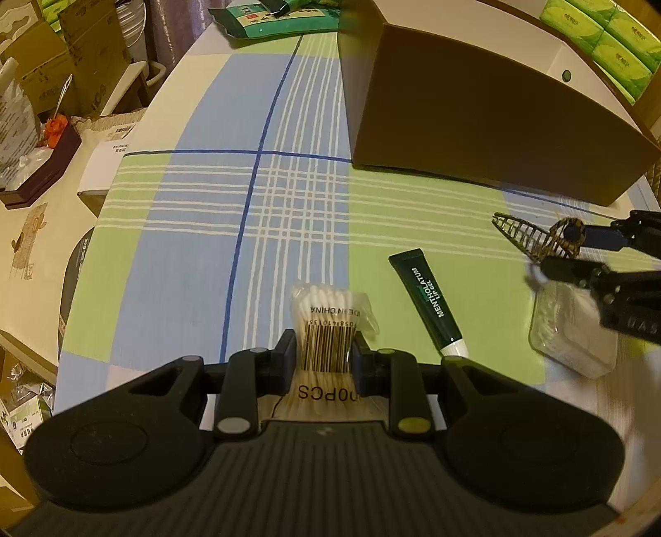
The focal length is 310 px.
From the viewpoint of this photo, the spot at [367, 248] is 20.6cm away.
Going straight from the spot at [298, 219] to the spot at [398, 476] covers 18.1cm.
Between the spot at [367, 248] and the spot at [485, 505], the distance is 17.8cm.
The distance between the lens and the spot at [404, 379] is 8.4cm.
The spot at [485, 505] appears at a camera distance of 3.5cm.
